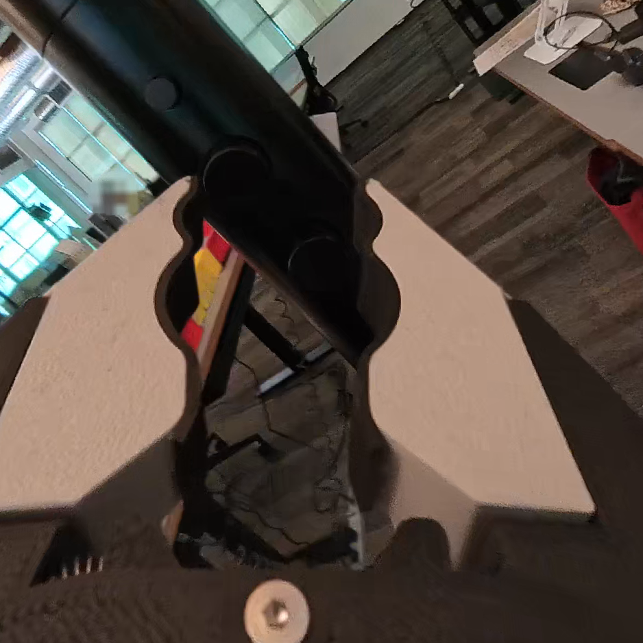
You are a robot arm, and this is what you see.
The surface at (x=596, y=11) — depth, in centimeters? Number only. 147.0
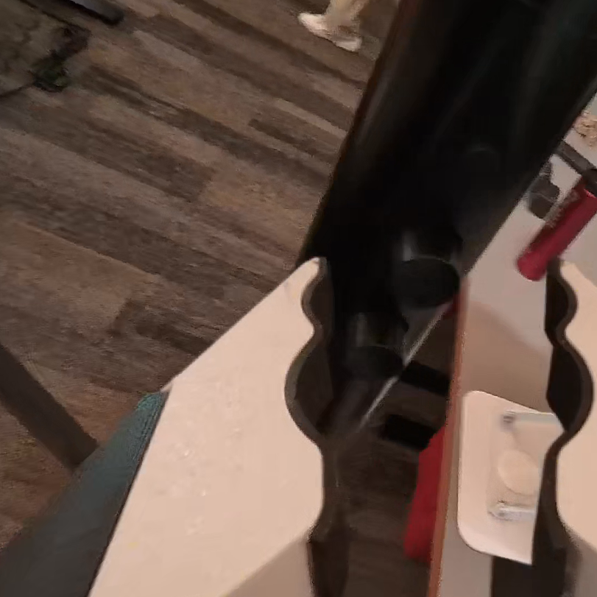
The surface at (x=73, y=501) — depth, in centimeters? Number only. 8.2
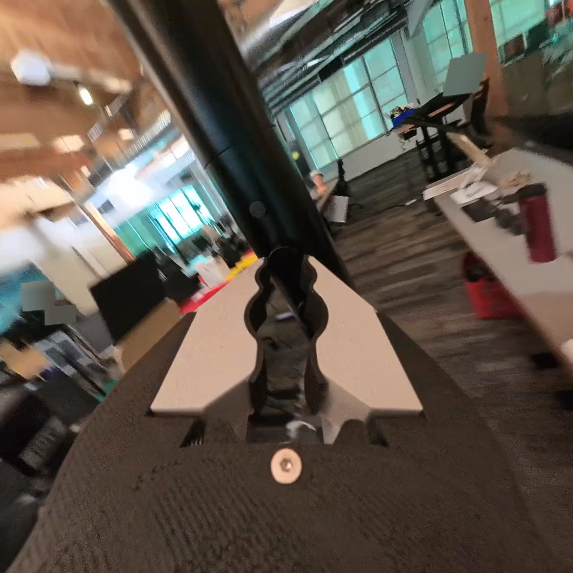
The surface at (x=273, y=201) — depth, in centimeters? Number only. 14.1
